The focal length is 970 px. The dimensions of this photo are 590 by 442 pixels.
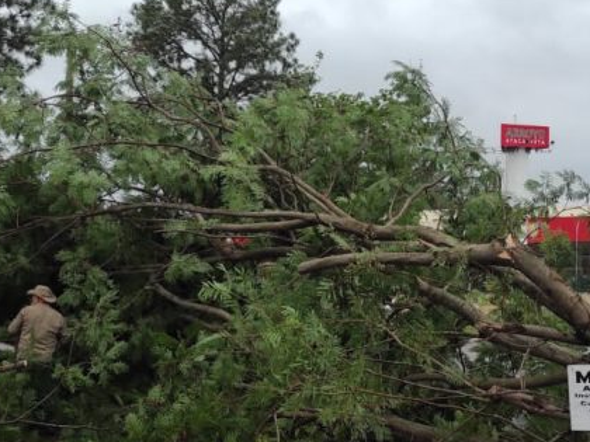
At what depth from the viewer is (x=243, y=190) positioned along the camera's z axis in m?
8.54

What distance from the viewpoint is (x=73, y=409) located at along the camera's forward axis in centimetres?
860

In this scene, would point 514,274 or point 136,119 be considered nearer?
point 514,274

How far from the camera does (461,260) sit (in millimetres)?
7298

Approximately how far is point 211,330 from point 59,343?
137 centimetres

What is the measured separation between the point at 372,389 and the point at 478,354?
156 centimetres

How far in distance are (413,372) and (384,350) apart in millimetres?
295

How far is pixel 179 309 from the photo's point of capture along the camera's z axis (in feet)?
30.2

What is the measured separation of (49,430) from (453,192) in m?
4.38

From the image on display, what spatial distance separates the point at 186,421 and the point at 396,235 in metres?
2.23

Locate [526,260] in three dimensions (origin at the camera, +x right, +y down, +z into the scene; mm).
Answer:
(1718, 294, 7099)

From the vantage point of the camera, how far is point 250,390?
711 centimetres

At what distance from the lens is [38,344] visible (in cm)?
845

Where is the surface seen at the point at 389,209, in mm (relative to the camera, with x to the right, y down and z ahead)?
(852, -95, 8641)

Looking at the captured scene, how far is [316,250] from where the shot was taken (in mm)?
8600

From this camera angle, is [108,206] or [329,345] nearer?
[329,345]

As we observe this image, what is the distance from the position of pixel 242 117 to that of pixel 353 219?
1.63 metres

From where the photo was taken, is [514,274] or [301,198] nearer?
[514,274]

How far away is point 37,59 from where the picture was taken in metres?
24.6

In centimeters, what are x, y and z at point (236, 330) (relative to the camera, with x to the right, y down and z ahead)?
(-44, 83, 727)

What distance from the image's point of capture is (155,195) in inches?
360
